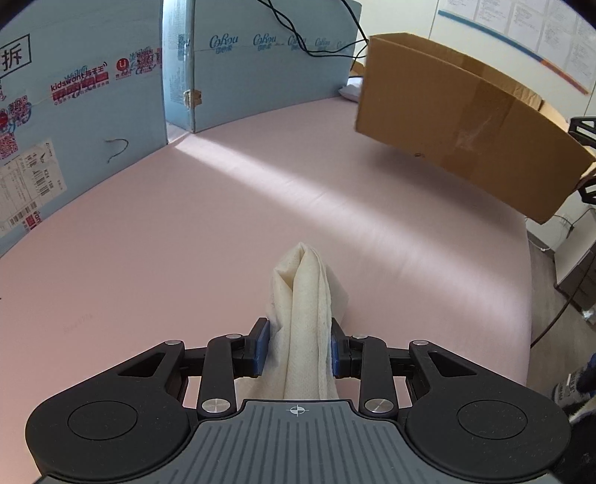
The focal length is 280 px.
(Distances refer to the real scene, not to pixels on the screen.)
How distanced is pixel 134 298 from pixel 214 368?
0.512ft

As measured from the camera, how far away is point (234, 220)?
0.880 ft

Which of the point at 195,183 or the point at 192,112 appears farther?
the point at 192,112

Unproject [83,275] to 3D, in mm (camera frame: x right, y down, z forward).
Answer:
(-196, 16, 198)

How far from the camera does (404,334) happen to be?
0.205 metres

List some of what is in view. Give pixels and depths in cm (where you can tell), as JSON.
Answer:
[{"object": "black cable", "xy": [303, 47]}, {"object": "pink table", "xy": [185, 242], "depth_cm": 24.0}, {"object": "brown cardboard box", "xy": [457, 123], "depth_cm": 25.7}, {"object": "cream fabric shopping bag", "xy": [303, 295], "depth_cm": 14.2}]

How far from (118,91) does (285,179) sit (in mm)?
247

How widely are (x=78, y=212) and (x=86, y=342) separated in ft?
0.578

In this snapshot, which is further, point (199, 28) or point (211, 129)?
point (211, 129)

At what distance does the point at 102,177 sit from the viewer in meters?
0.289

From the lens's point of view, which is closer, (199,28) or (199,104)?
(199,28)

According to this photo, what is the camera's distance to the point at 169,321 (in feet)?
0.612

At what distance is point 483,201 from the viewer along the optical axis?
1.250ft

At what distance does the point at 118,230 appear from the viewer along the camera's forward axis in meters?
0.239

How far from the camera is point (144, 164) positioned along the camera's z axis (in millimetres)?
322

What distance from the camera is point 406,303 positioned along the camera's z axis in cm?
22.5

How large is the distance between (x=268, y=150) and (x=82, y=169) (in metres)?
0.260

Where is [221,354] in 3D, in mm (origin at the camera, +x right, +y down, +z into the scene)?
(-26, 32, 87)
